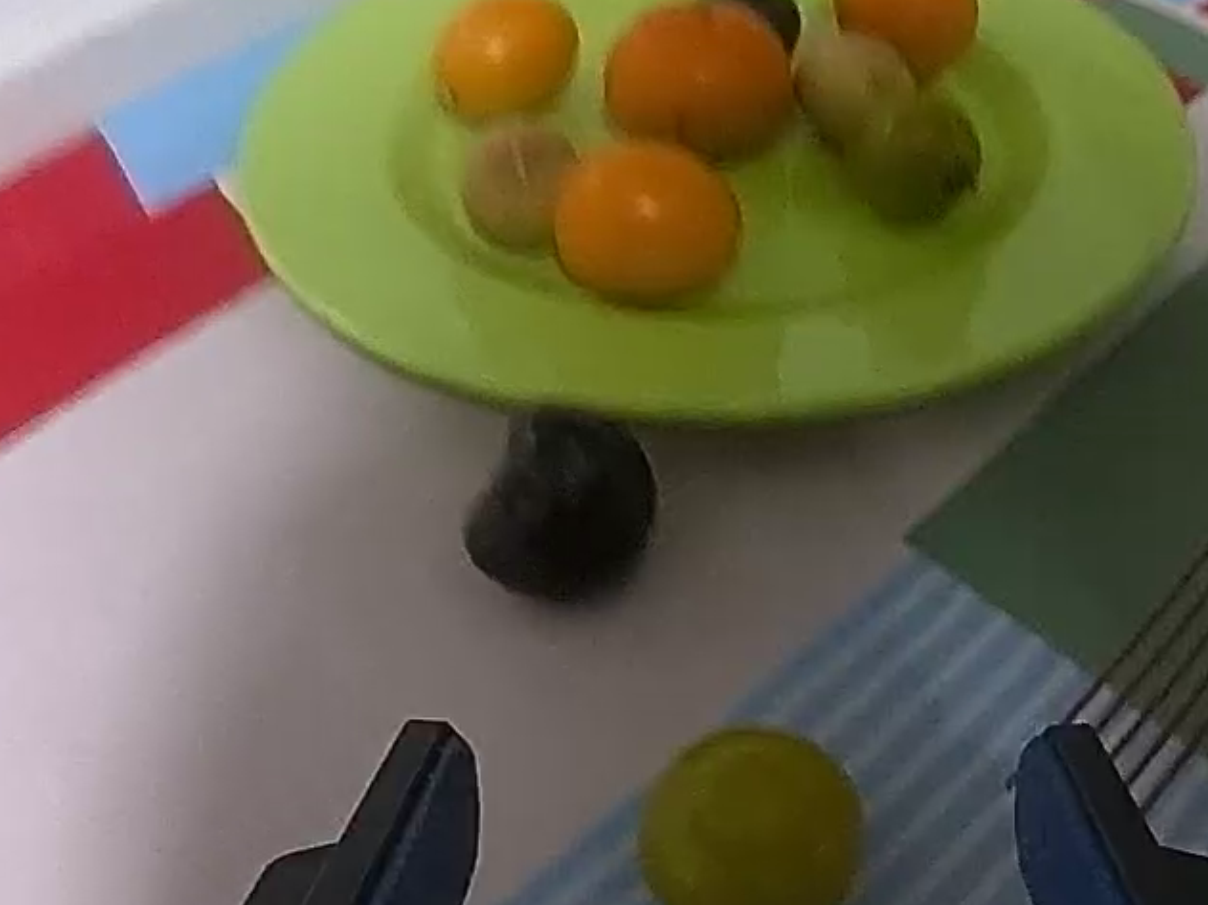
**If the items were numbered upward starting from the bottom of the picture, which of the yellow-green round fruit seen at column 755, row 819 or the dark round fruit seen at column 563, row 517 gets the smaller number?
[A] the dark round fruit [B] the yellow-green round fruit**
[B] the yellow-green round fruit

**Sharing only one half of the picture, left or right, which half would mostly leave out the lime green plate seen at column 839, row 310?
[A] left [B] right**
[A] left

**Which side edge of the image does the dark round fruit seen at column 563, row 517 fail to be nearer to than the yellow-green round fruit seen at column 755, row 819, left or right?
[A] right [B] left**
[A] right

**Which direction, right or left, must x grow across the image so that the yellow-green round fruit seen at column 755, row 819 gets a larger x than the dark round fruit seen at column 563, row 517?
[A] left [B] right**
[B] right

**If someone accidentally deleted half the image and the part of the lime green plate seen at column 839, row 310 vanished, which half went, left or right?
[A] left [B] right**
[B] right

